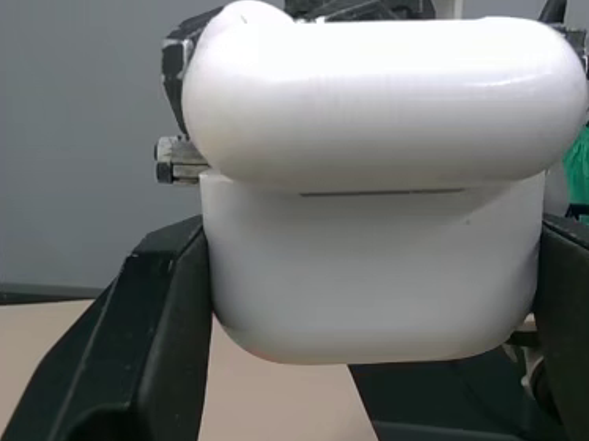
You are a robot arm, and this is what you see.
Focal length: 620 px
### Estimate how far from the lens the point at (435, 142) is. In millimetres, please. Tell me briefly.
Around 70 mm.

### Estimate how far from the lens the white case seen at (367, 208) is. In millimetres, please. Tell me briefly.
Around 85 mm.

### Estimate how far from the lens the point at (474, 323) is. In millimetres, please. Tell me briefly.
Around 89 mm.

### Estimate how far from the lens the point at (207, 287) is. In millimetres, please. Tell me briefly.
Around 95 mm.

### Estimate how far from the lens the point at (533, 118) is. In millimetres, please. Tell me briefly.
Around 69 mm.

### Estimate how far from the lens the point at (329, 188) is. In millimetres, please. Tell me briefly.
Around 78 mm.

